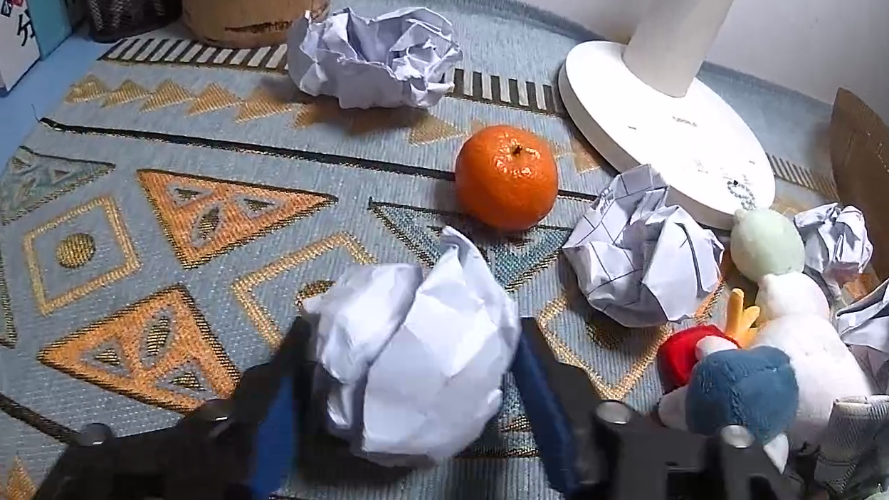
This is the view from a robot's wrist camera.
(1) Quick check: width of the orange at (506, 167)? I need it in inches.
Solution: 1.5 inches
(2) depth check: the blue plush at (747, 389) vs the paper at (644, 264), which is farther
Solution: the paper
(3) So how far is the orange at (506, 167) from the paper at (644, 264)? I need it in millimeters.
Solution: 57 millimeters
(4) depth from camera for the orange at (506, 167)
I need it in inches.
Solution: 5.7 inches
